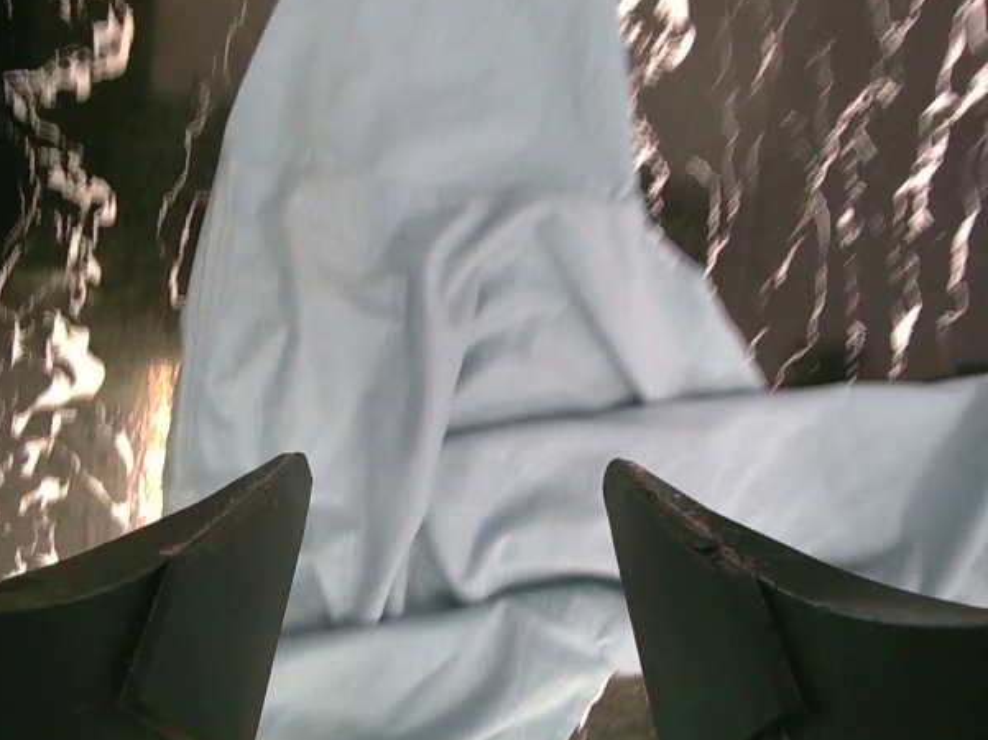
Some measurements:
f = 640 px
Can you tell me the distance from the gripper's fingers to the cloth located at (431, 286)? 20 centimetres
